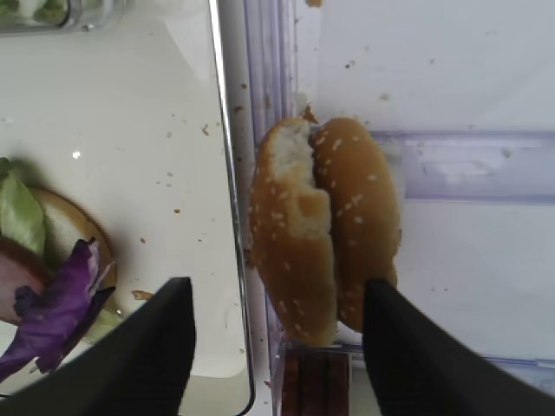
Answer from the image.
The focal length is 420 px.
Q: Which way to the long cream-white metal-rimmed tray @ (110, 110) from the tool tip, left or right?
A: Left
Q: What forward advance puts the fingertips level with the long cream-white metal-rimmed tray @ (110, 110)?
A: 11.4 centimeters
